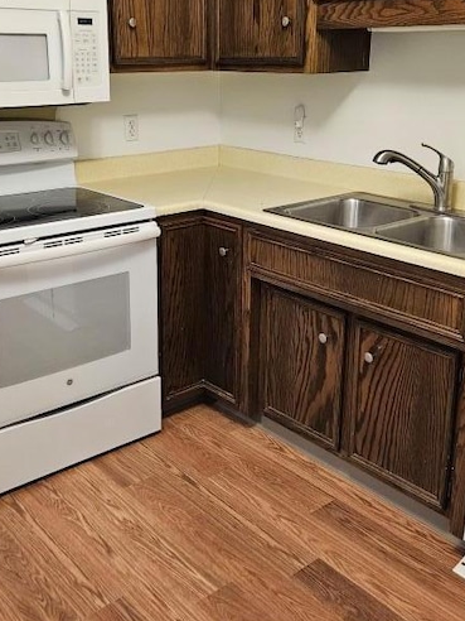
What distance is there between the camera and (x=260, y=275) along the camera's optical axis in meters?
2.53

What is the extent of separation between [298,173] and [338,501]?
138cm

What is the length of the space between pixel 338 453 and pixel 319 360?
320 mm

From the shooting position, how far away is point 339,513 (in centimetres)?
233

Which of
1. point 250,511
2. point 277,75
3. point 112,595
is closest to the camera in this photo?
point 112,595

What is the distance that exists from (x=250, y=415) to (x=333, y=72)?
1333mm

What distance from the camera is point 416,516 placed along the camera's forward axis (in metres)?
2.31

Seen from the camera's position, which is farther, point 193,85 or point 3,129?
point 193,85

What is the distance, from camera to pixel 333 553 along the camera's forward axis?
2.15 m

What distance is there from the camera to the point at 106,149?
2984mm

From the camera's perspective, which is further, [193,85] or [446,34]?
[193,85]

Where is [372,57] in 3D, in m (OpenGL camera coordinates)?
(0.53, 0.97, -2.66)

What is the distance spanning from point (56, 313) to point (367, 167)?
1.33 metres

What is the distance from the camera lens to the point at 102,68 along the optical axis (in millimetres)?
2480

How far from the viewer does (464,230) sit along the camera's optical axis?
94.8 inches

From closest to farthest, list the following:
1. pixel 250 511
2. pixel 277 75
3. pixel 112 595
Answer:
pixel 112 595
pixel 250 511
pixel 277 75

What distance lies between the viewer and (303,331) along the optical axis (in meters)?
2.46

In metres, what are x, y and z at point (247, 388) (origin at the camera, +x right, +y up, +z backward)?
(0.06, -0.29, -2.71)

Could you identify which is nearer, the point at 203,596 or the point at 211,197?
the point at 203,596

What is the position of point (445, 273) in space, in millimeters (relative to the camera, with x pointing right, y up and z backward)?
(572, 103, -1930)

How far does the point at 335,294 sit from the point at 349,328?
0.12 metres

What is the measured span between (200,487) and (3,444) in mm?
666

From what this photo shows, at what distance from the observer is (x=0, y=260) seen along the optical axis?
209 cm
